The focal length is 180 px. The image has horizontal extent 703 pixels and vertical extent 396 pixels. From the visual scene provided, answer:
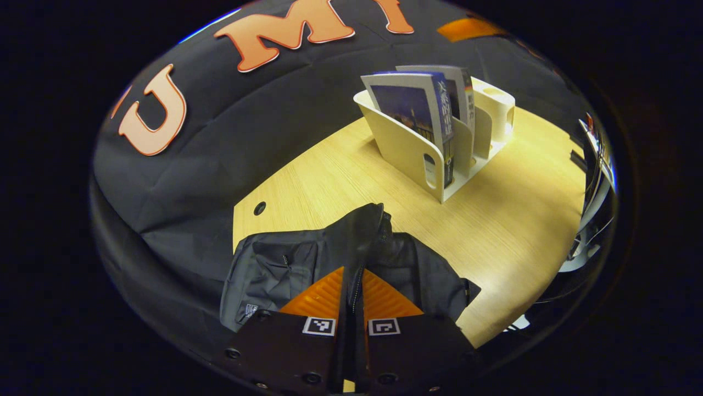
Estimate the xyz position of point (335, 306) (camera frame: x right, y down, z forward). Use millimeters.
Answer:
(-8, 68, 83)

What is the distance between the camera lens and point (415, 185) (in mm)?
333

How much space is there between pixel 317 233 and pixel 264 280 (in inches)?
5.53

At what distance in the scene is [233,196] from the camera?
0.561m

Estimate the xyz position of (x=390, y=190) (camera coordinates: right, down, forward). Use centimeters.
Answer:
(8.1, -2.7, 35.1)

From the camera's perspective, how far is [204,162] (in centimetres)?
40.8

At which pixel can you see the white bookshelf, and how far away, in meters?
(409, 154), 0.273 meters

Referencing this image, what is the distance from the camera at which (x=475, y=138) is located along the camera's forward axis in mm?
278

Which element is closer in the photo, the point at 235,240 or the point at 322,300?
the point at 322,300

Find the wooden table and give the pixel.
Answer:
(511, 220)

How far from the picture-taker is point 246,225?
0.464 meters

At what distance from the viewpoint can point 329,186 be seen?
1.386 ft

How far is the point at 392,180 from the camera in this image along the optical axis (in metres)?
0.364

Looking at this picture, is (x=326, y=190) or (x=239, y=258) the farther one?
(x=326, y=190)

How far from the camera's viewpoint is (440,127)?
0.195 metres

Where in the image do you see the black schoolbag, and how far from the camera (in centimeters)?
(274,270), 26.6 centimeters

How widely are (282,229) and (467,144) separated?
1.415 ft

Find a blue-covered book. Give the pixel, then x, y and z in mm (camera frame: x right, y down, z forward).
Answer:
[414,107], at (92, -152, 204)

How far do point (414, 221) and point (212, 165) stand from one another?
2.004 feet

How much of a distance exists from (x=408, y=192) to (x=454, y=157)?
0.122 metres
